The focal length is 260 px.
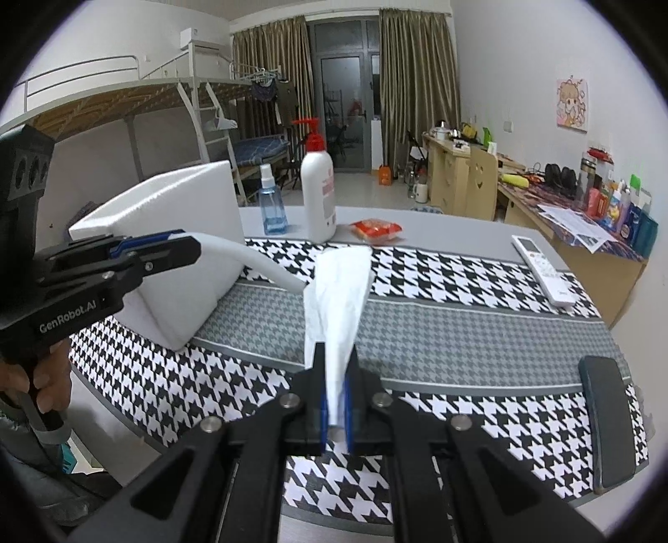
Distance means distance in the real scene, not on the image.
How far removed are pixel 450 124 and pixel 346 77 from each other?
1644 mm

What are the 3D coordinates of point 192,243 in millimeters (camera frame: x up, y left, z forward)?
(26, 90, 143)

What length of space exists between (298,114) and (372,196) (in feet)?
5.920

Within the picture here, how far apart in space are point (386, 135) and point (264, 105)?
1.895 meters

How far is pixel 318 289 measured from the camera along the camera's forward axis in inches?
5.31

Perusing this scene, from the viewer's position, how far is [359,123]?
3247 mm

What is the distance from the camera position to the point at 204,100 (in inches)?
83.44

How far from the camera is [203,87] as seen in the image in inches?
59.77

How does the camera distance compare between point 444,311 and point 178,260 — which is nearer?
point 178,260

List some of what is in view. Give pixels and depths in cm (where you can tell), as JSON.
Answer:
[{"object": "crumpled white paper towel", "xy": [338, 293], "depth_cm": 12.8}, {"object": "white remote", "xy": [543, 272], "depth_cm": 29.0}, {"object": "dark phone", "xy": [606, 418]}, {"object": "blue spray bottle", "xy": [274, 209], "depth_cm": 42.9}]

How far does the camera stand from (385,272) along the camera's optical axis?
1.121 feet

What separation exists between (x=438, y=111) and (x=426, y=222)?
3448 mm

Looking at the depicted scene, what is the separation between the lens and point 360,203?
2598 millimetres

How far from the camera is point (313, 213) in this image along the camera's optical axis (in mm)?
377

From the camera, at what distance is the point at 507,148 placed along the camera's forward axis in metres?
1.537

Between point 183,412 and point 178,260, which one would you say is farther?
point 183,412

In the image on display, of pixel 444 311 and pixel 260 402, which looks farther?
pixel 444 311

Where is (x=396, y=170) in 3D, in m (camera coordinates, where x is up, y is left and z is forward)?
(1.562, -0.849, 3.186)
